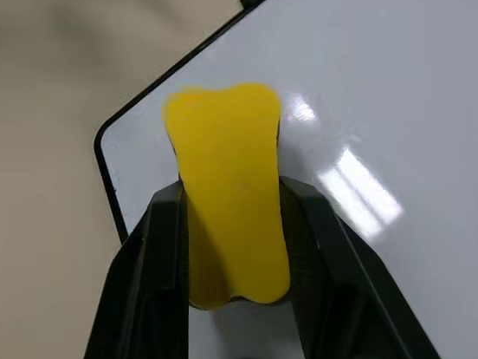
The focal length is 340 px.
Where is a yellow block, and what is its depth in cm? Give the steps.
Location: (222, 132)
Edges: (219, 91), (238, 296)
Size in pixels = √((238 - 219)² + (296 - 91)²) = 206 px
True size ≈ 5.6 cm
Distance = focal length × true size / size in pixels = 340 × 5.6 / 206 = 9.2 cm
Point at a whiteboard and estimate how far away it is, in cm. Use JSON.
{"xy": [407, 158], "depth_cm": 10.5}
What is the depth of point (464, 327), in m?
0.084
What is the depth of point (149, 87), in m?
0.166
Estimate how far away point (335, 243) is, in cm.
6.7
